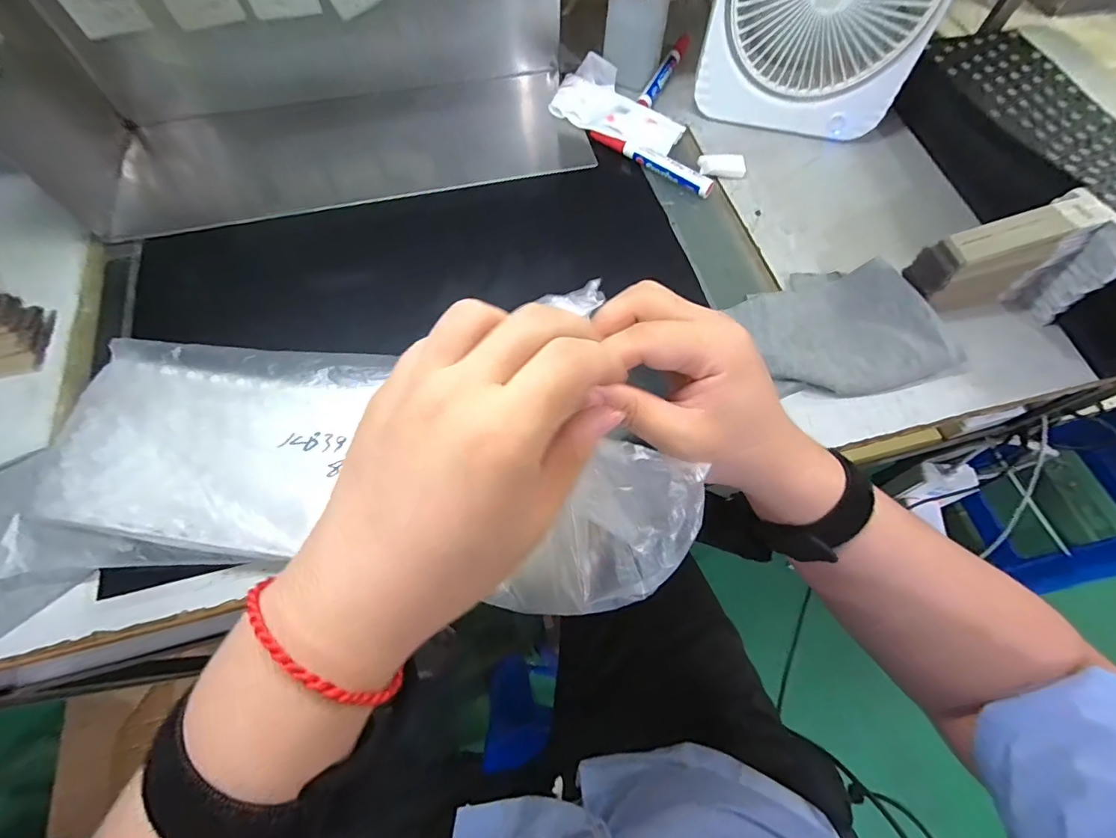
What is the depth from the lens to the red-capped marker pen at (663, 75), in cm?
54.0
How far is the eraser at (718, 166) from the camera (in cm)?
47.6
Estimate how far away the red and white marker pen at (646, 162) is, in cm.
47.4
